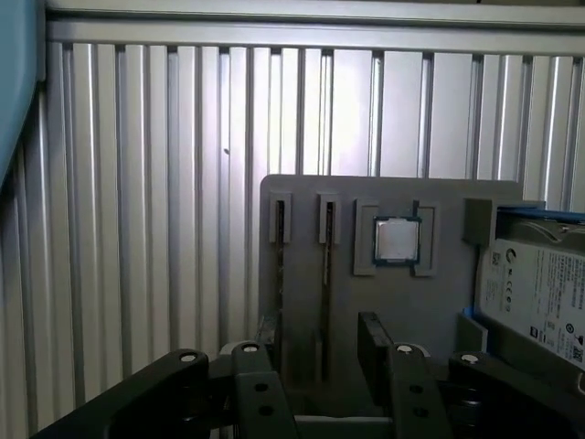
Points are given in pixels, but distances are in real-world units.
* **direct distance point (416, 24)–point (553, 374):** 26 centimetres
* **distance camera to point (101, 369):** 30 centimetres
* **more remote of point (324, 404) and point (553, 374):** point (324, 404)
* **point (420, 405) distance to camera:** 8 centimetres
* **depth reading for point (157, 75):** 28 centimetres
* **est. distance point (383, 290) to point (324, 404):** 11 centimetres
* **point (383, 290) depth:** 29 centimetres
